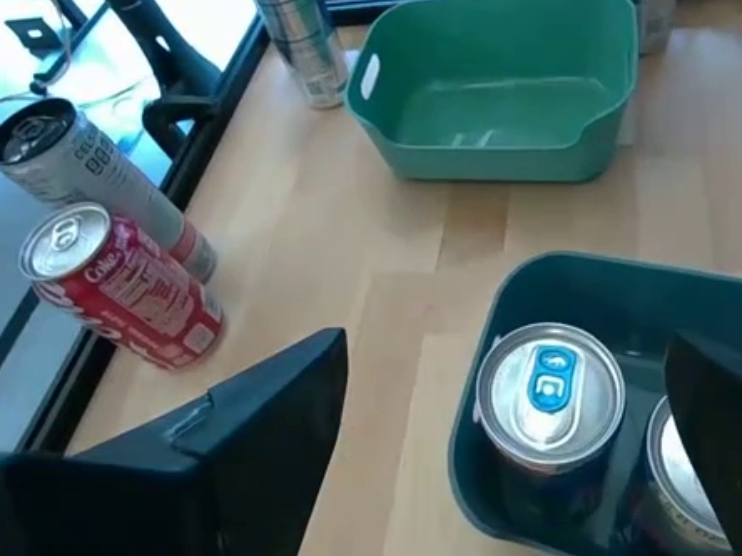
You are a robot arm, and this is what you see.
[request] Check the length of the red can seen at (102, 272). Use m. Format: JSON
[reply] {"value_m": 0.126}
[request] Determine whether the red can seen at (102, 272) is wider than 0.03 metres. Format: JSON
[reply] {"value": true}
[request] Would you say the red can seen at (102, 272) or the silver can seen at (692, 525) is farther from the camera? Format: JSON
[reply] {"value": "red can"}
